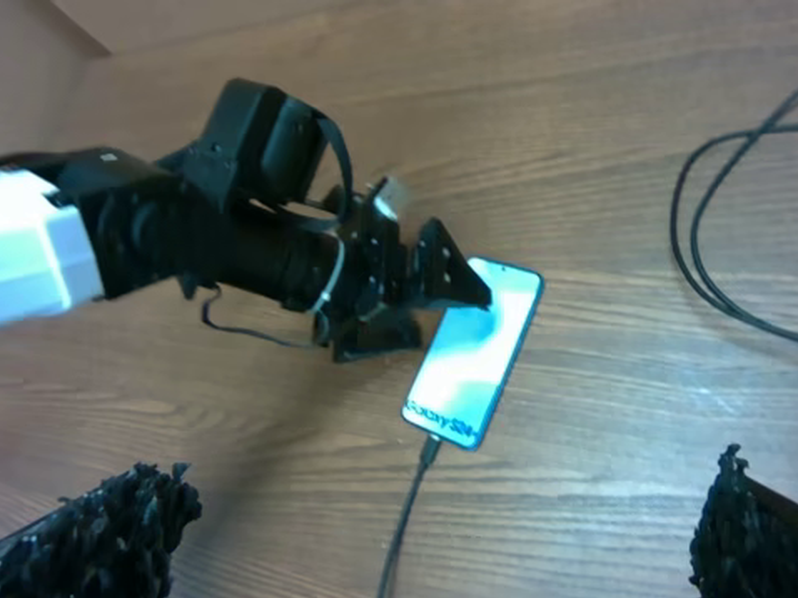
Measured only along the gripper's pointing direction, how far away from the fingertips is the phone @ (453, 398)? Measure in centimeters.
30.9cm
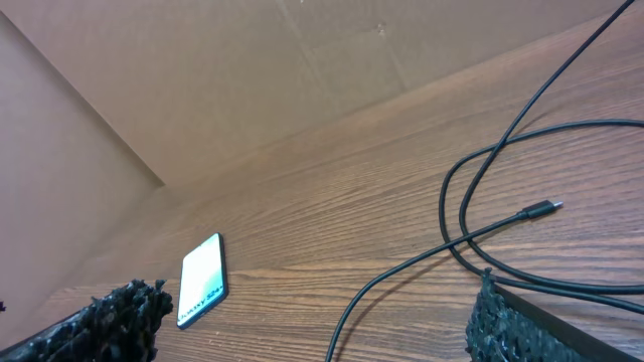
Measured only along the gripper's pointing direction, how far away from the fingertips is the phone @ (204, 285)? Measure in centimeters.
26.8cm
